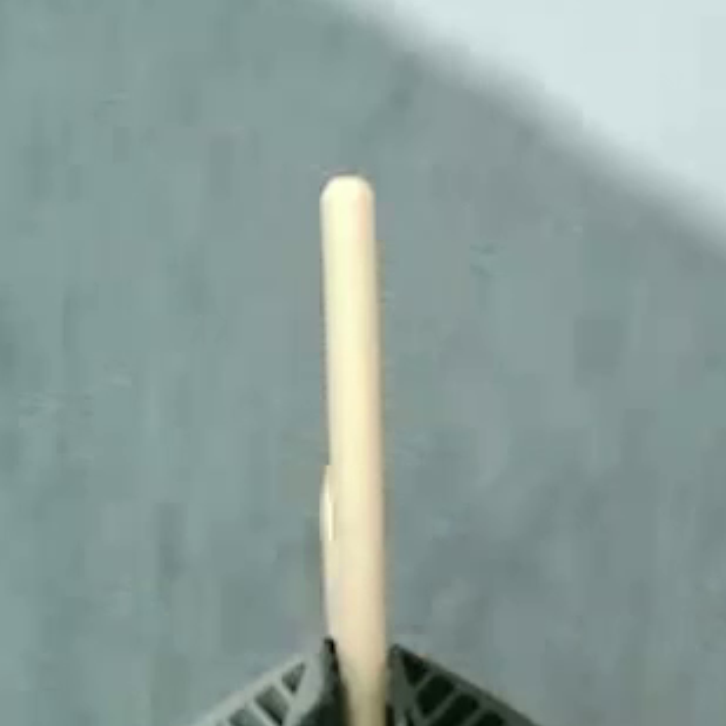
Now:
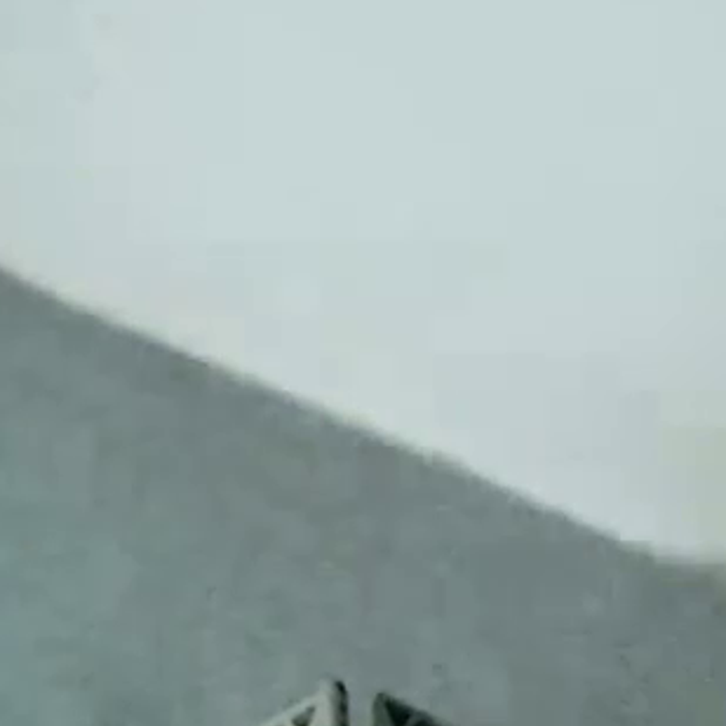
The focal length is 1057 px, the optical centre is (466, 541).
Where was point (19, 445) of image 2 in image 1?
out of view
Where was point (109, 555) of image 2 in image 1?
out of view
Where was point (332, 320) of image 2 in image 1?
out of view
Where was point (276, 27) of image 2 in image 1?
out of view
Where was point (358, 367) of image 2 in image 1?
out of view
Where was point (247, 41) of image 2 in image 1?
out of view
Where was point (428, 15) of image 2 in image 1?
out of view
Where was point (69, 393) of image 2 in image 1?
out of view
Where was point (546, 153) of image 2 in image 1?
out of view
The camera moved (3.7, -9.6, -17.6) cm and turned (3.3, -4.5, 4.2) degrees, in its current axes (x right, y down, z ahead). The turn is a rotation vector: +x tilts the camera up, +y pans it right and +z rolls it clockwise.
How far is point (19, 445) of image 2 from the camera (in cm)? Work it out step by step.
Match in image 1: out of view, so can't triangulate
Estimated depth ≈ 49.6 cm
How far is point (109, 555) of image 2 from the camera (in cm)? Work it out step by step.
Match in image 1: out of view, so can't triangulate
Estimated depth ≈ 47.1 cm
